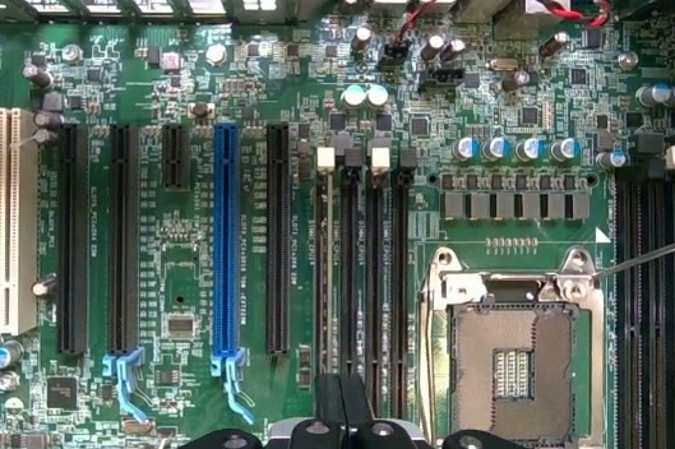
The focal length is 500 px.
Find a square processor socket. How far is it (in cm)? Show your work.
Pixel: (512, 351)
Endpoints: (453, 375), (569, 375)
Apparent size = 569 - 453 = 116 px
True size ≈ 4.9 cm
Depth = focal length · true size / apparent size = 500 · 4.9 / 116 = 21.1 cm
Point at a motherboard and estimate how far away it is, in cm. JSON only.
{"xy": [206, 217], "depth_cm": 20.5}
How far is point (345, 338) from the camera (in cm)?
20.3
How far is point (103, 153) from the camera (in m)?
0.204
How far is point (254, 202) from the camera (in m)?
0.205
